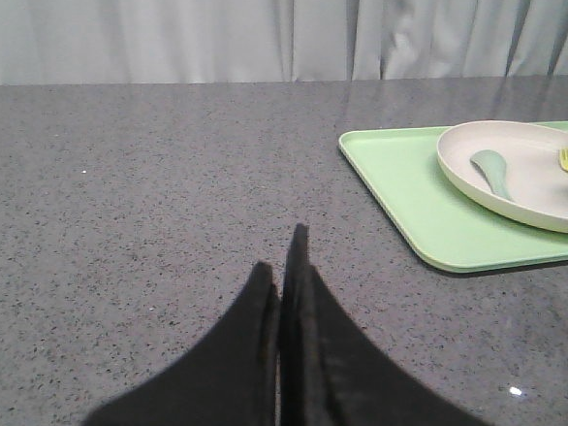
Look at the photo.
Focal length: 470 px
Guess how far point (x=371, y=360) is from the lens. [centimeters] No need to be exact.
About 8 cm
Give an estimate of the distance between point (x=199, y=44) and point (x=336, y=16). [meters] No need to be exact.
About 0.22 m
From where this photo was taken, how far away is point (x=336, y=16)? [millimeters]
About 751 mm
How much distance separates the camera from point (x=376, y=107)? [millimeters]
About 724 mm
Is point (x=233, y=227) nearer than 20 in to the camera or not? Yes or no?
Yes
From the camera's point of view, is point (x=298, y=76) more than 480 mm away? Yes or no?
Yes
